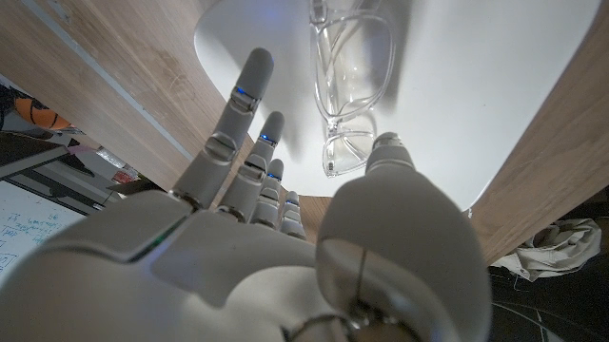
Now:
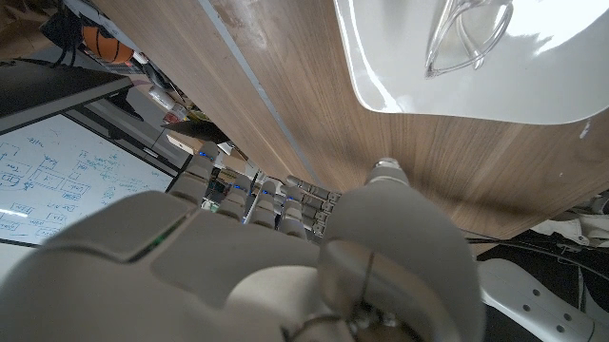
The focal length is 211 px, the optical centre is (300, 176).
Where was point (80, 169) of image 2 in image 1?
[6, 236]
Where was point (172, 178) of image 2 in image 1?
hidden
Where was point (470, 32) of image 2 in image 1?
[353, 143]
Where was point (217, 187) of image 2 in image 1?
hidden
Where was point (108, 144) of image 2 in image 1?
[47, 204]
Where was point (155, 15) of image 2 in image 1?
[82, 101]
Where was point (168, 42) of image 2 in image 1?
[100, 122]
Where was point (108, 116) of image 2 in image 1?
[53, 172]
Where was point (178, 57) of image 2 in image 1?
[112, 134]
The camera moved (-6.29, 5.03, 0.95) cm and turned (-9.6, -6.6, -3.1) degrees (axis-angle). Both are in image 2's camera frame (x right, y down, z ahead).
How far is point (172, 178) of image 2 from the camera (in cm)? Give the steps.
Same point in image 1: hidden, so can't triangulate
Depth by eye: about 200.5 cm
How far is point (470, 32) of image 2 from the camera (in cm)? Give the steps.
Same point in image 1: (353, 143)
Lens distortion: small, but non-square pixels can throw off triangulation
Depth by eye: about 16.6 cm
